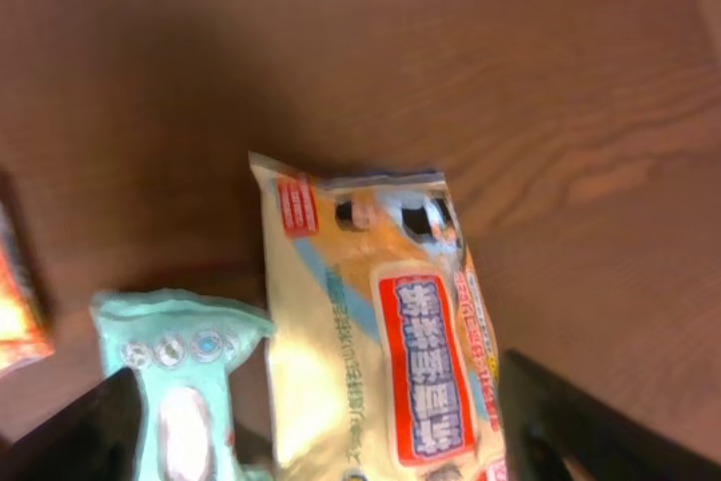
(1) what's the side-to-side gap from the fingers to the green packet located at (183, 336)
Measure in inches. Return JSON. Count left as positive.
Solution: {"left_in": 2.1}
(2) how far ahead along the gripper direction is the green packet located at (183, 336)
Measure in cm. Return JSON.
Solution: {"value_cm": 7.8}
